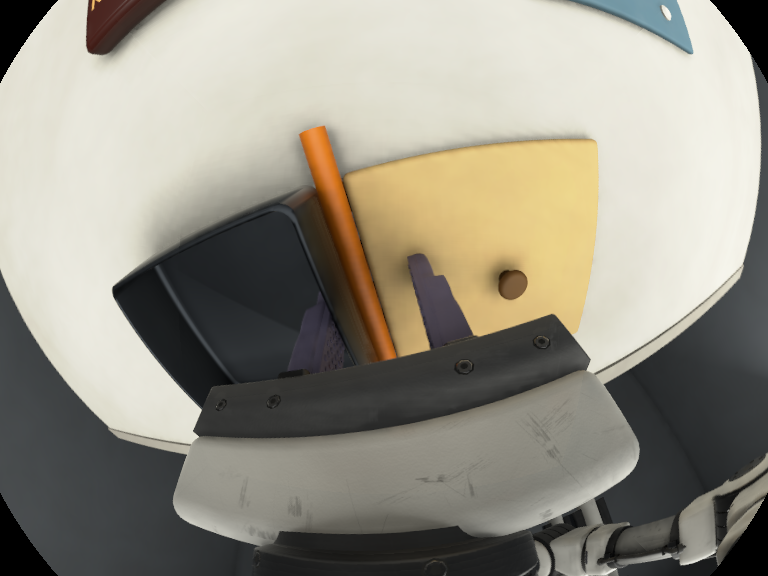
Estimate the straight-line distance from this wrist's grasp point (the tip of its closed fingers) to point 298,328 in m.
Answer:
0.067

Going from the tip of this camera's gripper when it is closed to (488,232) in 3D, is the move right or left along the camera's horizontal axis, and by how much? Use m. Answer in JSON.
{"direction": "right", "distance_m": 0.064}

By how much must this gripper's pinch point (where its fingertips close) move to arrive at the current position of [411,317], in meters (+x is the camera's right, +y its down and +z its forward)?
(0.022, 0.024, 0.015)

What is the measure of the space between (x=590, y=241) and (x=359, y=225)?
16.1 centimetres

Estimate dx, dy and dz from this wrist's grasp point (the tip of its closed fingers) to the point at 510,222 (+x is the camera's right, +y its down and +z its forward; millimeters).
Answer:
(78, -33, -15)

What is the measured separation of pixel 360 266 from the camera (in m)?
0.142

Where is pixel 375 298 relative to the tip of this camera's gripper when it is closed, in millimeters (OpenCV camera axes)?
(-1, 11, 3)

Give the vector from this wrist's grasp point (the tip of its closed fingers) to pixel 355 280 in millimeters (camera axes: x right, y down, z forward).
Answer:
(-12, 1, -7)

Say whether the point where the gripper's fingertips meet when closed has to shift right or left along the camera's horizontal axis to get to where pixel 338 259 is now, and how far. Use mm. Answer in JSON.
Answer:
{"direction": "left", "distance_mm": 21}

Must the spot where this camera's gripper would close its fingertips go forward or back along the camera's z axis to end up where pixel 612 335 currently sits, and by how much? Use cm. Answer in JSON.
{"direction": "forward", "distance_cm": 6.0}

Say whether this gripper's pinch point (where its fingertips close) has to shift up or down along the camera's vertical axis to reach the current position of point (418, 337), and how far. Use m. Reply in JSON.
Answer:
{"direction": "down", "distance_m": 0.039}

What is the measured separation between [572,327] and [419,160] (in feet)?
0.620

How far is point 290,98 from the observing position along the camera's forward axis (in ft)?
0.342

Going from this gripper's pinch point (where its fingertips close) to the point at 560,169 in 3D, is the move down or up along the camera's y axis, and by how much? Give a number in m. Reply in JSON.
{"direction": "up", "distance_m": 0.066}

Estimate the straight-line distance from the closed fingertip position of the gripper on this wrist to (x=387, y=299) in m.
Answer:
0.015

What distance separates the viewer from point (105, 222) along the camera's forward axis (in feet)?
0.392

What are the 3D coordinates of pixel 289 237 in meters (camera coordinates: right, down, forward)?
(-0.053, -0.028, 0.140)

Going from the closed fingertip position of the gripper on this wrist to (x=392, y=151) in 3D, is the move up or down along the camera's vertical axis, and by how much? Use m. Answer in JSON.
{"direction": "up", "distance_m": 0.066}

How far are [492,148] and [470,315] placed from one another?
0.107 metres

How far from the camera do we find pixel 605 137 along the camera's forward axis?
113 millimetres
